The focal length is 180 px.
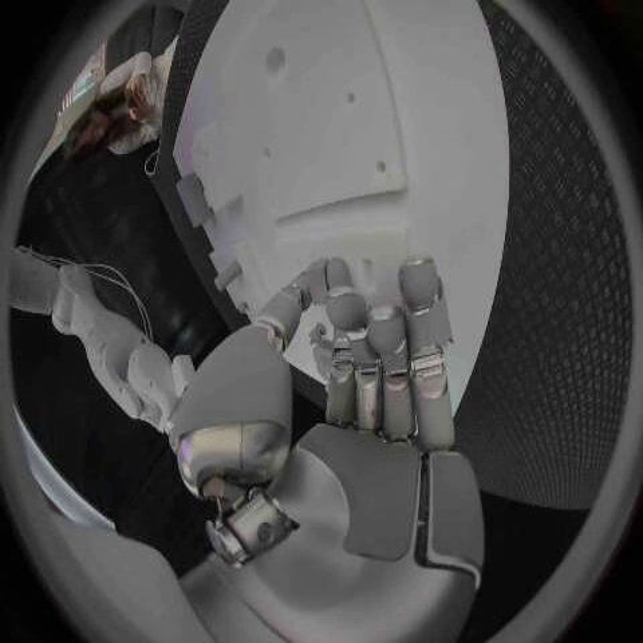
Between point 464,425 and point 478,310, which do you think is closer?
point 478,310

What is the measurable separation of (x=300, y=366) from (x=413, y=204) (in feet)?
0.947

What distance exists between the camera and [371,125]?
0.063 meters

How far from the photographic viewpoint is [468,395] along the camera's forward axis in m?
0.126

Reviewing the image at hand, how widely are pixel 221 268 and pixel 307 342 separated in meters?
0.179

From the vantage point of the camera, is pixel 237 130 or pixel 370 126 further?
pixel 237 130

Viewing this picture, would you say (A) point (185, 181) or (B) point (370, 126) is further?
(A) point (185, 181)

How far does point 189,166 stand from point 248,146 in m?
0.159

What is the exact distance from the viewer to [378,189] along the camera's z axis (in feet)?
0.260

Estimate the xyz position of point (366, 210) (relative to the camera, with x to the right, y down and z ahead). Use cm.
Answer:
(2.5, -5.3, 9.8)

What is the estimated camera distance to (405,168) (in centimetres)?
7.1

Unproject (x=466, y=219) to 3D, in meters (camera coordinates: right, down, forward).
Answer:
(0.070, -0.040, 0.067)

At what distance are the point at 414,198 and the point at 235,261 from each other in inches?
8.30

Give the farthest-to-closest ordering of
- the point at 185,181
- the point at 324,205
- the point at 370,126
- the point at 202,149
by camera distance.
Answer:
the point at 185,181
the point at 202,149
the point at 324,205
the point at 370,126

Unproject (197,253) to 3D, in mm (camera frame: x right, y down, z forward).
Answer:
(-319, -136, 377)

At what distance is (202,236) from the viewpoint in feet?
0.961

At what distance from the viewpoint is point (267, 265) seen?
0.647 feet

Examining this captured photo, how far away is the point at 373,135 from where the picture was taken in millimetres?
65

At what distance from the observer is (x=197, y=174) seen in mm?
170

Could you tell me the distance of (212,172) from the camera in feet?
0.486

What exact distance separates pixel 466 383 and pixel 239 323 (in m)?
0.485

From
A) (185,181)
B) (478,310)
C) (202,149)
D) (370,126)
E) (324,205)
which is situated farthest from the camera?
(185,181)
